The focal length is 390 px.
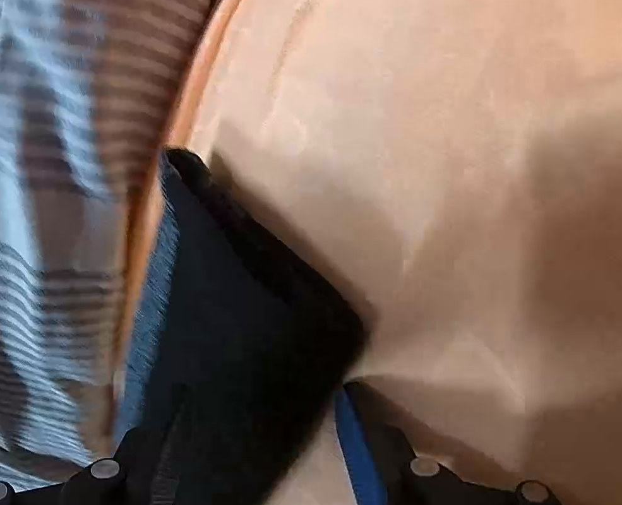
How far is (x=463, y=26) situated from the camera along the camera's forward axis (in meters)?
0.096

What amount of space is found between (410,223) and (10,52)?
0.239 metres

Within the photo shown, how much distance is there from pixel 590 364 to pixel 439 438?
0.050 meters

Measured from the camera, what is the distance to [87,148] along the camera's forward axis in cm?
20.5

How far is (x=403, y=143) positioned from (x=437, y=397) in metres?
0.076

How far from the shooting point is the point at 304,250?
0.486ft

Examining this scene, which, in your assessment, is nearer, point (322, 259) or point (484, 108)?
point (484, 108)

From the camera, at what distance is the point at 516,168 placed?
0.291 feet

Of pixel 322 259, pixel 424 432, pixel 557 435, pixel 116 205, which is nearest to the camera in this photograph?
pixel 557 435

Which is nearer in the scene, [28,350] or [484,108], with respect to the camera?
[484,108]

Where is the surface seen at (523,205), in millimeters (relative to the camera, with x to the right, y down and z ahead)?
(54, -13, 87)

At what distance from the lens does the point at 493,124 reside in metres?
0.092

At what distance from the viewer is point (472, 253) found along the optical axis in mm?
99

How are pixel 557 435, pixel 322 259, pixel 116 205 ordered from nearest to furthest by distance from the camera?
pixel 557 435, pixel 322 259, pixel 116 205

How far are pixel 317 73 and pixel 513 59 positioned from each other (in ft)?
0.261

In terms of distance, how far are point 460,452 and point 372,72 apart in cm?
12.3

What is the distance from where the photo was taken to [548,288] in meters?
0.082

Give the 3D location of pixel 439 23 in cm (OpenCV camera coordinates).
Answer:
(4.2, -7.2, 10.1)

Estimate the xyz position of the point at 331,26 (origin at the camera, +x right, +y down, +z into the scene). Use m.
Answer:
(0.010, -0.091, 0.137)

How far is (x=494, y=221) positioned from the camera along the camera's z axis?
94 mm

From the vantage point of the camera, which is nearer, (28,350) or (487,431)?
(487,431)

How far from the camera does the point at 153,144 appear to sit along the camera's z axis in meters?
0.244

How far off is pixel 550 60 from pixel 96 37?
21.7 cm
